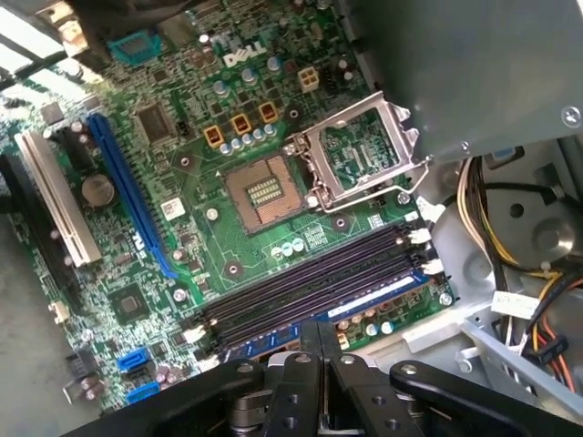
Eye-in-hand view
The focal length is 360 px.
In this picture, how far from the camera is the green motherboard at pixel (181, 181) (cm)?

23.0cm.

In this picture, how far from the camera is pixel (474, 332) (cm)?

22.1cm.

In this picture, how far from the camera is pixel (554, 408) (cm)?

17.1cm.

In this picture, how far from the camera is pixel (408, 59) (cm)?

18.1cm.

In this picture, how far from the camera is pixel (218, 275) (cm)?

23.4cm.

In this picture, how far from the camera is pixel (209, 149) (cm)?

22.9cm.

